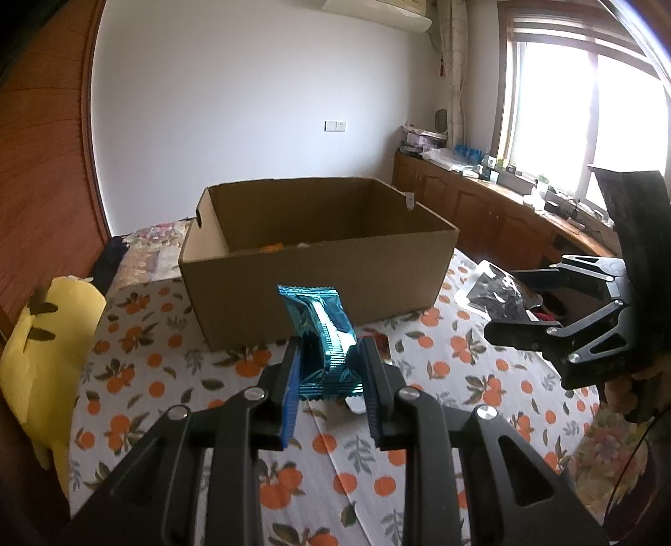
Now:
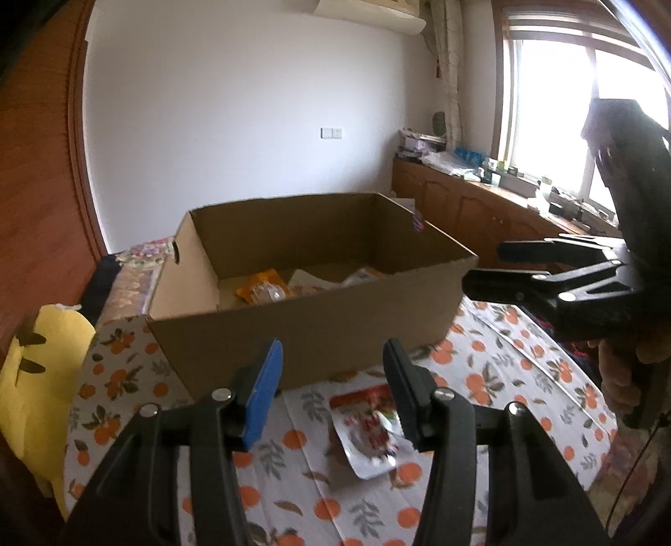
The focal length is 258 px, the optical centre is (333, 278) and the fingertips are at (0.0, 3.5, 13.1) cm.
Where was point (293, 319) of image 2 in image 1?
[299, 266]
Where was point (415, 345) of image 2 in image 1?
[406, 309]
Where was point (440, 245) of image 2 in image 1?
[427, 221]
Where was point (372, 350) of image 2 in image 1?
[366, 305]
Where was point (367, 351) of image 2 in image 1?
[362, 306]
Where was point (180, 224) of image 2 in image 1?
[201, 197]
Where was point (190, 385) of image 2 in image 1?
[206, 329]
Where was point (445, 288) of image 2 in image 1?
[429, 255]
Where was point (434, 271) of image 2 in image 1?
[417, 238]
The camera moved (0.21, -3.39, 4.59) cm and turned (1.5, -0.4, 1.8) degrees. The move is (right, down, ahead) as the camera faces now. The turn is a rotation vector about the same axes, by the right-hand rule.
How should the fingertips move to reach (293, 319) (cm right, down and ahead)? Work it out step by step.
Match in image 1: (299, 266)
Lens distortion: small
Corrected for the turn = (299, 266) rotated by (-1.5, 0.4, -1.8) degrees = (301, 274)
Parallax in y = 274 - 319 = -45 px
Pixels from centre = 274 - 278 = -4 px
Depth = (focal length × move down - pixels from centre × move ahead) / parallax = (258 × (-3.39) - (-4) × 4.59) / (-45) = (-874.62 - (-18.36)) / (-45) = -856.26 / (-45) = 19.0 cm
Right of the camera = (x - centre x) × depth / focal length = (293 - 333) × 19.0 / 258 = -2.9 cm
Down from the camera = (y - centre y) × depth / focal length = (319 - 278) × 19.0 / 258 = 3.0 cm
Offset = (right, down, depth) - fingertips = (-2.9, 3.0, 19.0) - (0.0, 3.5, 13.1) = (-2.9, -0.5, 5.9) cm
Between the fingers? no
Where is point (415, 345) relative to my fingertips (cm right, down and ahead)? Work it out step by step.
Match in image 1: (406, 309)
Lens distortion: too large to triangulate
Depth by eye ≈ 28.5 cm
Right of the camera ≈ 9.6 cm
Down from the camera ≈ 7.9 cm
Offset = (right, down, depth) - fingertips = (9.6, 7.9, 28.5) - (0.0, 3.5, 13.1) = (9.6, 4.4, 15.4) cm
Between the fingers? no
